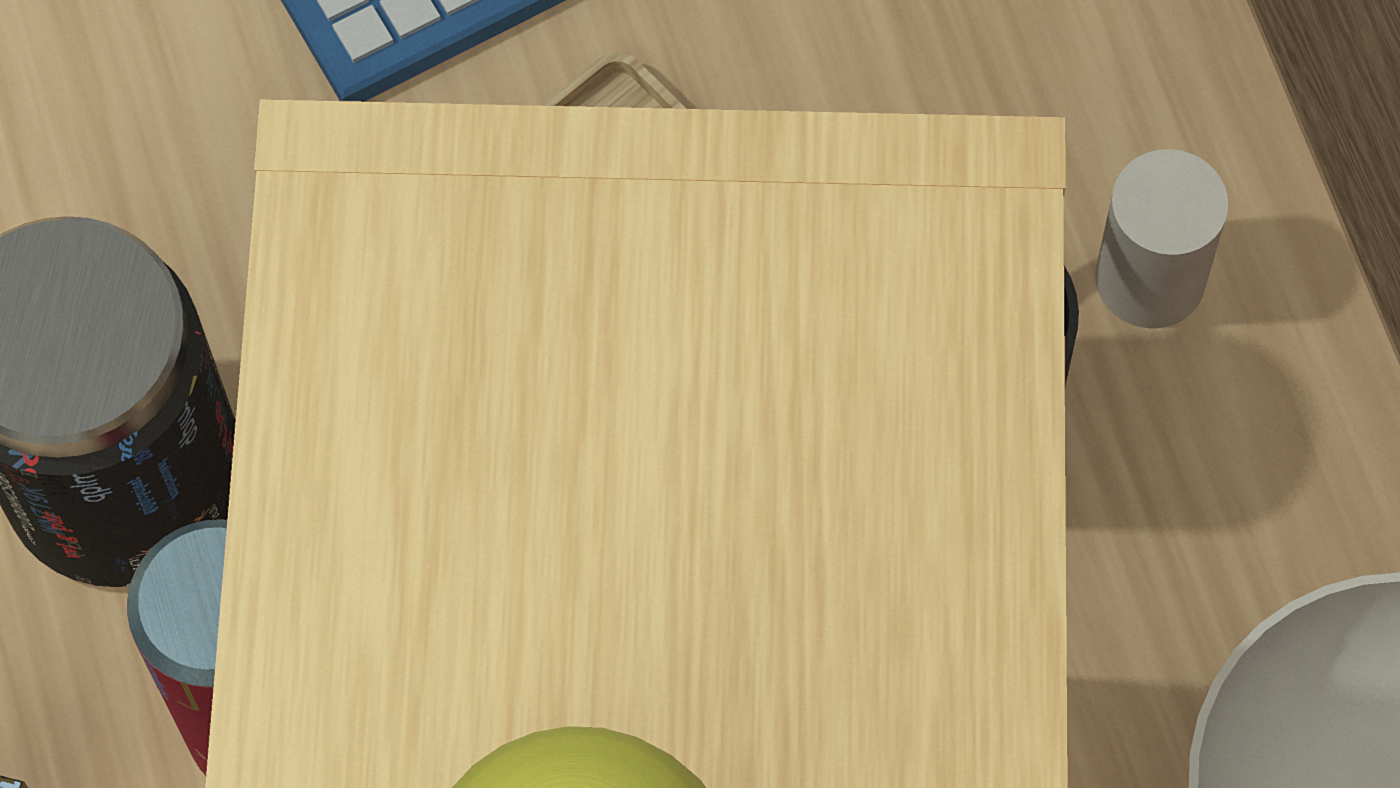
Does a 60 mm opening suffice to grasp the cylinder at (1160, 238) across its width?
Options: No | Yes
Yes
